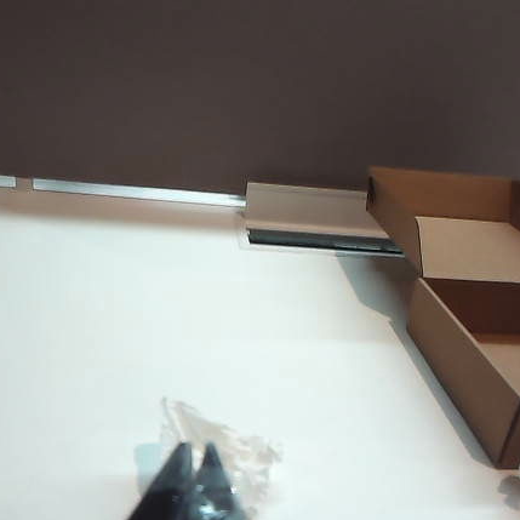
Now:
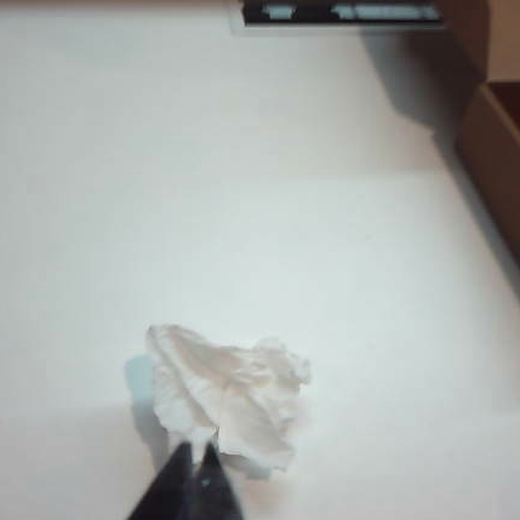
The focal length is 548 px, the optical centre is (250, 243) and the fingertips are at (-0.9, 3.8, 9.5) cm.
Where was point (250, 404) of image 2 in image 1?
[233, 467]
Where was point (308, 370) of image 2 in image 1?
[281, 448]
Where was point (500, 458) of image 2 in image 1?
out of view
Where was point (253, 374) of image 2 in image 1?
[237, 447]
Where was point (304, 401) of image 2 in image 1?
[276, 484]
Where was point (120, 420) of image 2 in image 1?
[127, 484]
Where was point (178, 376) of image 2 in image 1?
[179, 437]
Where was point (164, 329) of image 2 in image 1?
[172, 402]
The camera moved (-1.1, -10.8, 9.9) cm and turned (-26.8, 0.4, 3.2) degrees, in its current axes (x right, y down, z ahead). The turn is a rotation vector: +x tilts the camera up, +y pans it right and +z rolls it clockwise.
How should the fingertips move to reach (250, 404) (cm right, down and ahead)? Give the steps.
Match in image 1: (233, 467)
Lens distortion: small
Without the rotation = (233, 467) rotated by (26.8, -0.4, -3.2) degrees = (235, 200)
Disparity in y = 200 - 404 = -204 px
Pixels from centre = 200 - 243 = -43 px
Depth = (focal length * move down - pixels from centre * move ahead) / disparity = (548 * (-10.8) - (-43) * 9.9) / (-204) = (-5918.4 - (-425.7)) / (-204) = -5492.7 / (-204) = 26.9 cm
Right of the camera = (x - centre x) * depth / focal length = (250 - 250) * 26.9 / 548 = 0.0 cm
Down from the camera = (y - centre y) * depth / focal length = (404 - 243) * 26.9 / 548 = 7.9 cm
From the fingertips = (right, down, depth) - fingertips = (0.0, 7.9, 26.9) - (-0.9, 3.8, 9.5) = (0.9, 4.1, 17.4) cm
Would closing now pinch that exact spot? no
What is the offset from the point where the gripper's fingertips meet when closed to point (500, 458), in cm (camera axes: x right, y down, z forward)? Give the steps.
Match in image 1: out of view, so can't triangulate
Depth by eye ≈ 28.6 cm
Right of the camera ≈ 12.9 cm
Down from the camera ≈ 11.1 cm
From the fingertips = (right, down, depth) - fingertips = (12.9, 11.1, 28.6) - (-0.9, 3.8, 9.5) = (13.8, 7.3, 19.1) cm
Would closing now pinch that exact spot? no
